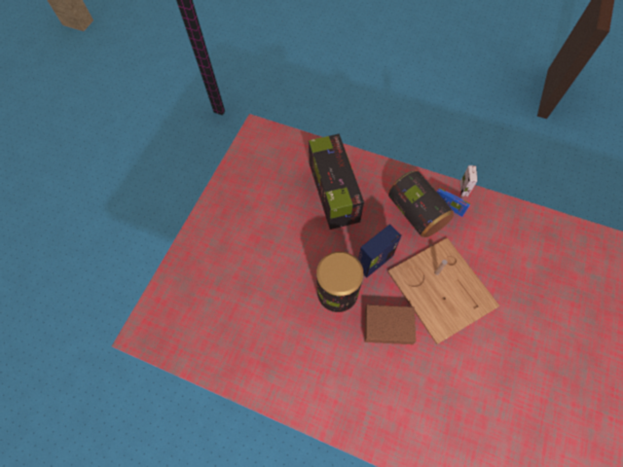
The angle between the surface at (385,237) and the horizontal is 0 degrees.
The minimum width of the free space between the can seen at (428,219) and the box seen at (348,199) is 6 centimetres.
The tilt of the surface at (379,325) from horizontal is 0 degrees.
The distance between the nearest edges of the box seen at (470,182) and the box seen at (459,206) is 3 centimetres.
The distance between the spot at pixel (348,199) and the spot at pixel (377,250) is 11 centimetres.
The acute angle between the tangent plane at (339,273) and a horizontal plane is 0 degrees.
